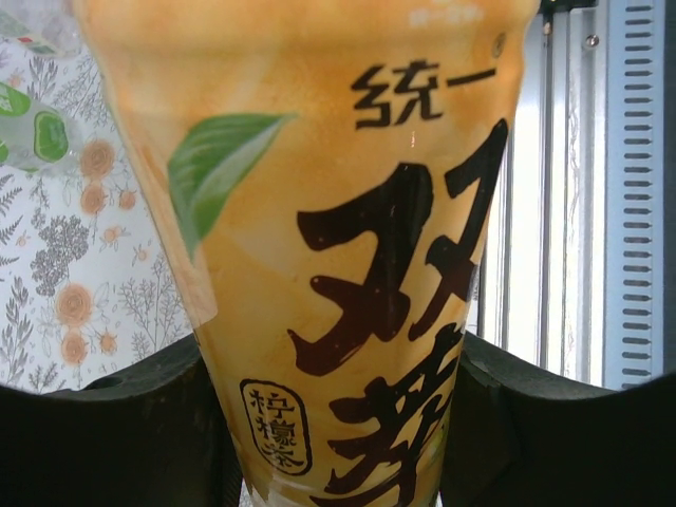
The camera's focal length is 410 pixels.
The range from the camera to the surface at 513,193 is 34 centimetres.
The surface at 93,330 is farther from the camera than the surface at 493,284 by 6 centimetres.
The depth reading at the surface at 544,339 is 32 centimetres.
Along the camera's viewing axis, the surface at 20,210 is 43 centimetres out.
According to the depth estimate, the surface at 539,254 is 33 centimetres from the camera.
